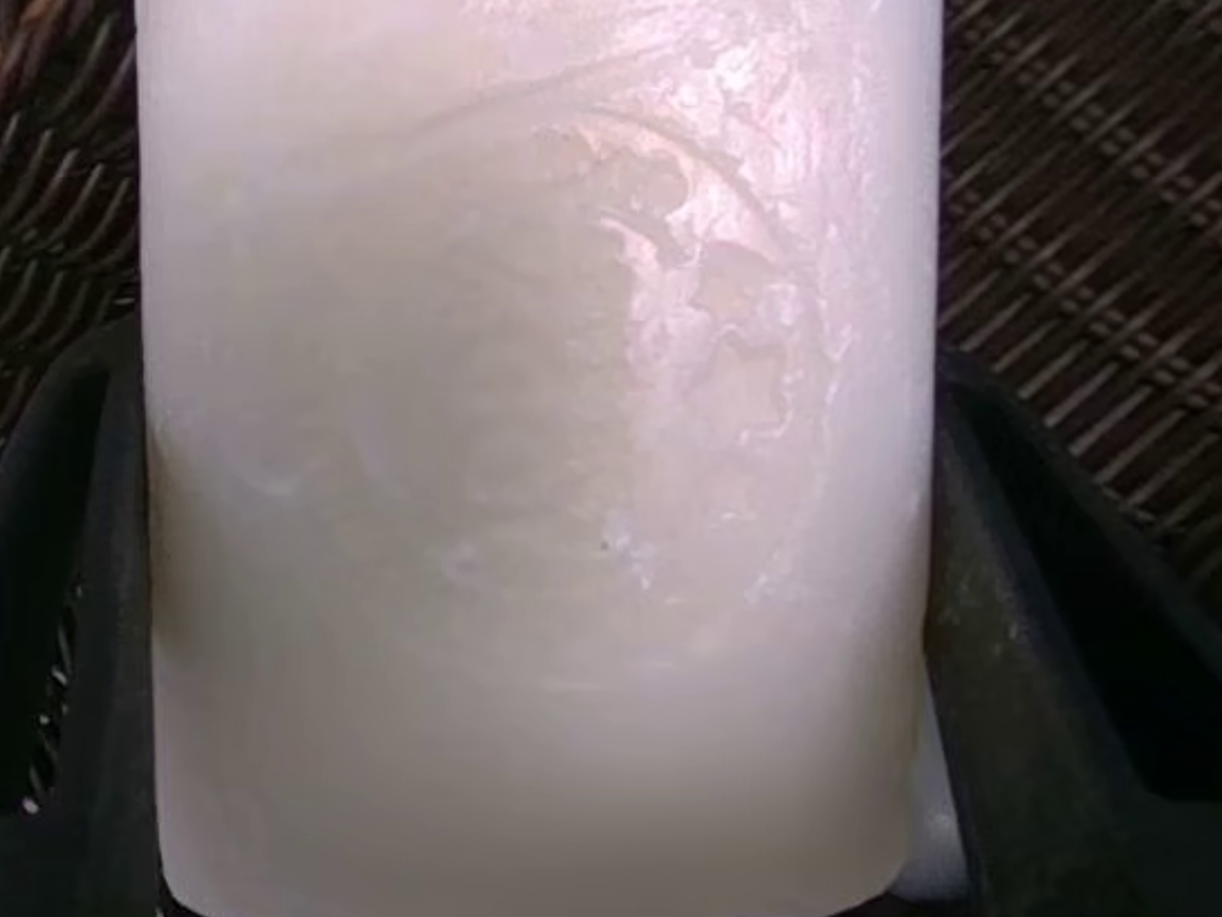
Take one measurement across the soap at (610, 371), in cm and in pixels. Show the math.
Real size: about 6.3 cm
Opposite edges: (144, 371), (933, 371)
Size in pixels = 933 - 144 = 789 px
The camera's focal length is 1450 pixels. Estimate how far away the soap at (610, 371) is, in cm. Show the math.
Distance = focal length * real size / size in pixels = 1450 * 6.3 / 789 = 11.6 cm
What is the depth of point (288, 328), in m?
0.11
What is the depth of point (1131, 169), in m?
0.22
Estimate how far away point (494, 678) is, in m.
0.11
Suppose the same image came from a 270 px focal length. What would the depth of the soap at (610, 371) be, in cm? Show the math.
Distance = focal length * real size / size in pixels = 270 * 6.3 / 789 = 2.2 cm
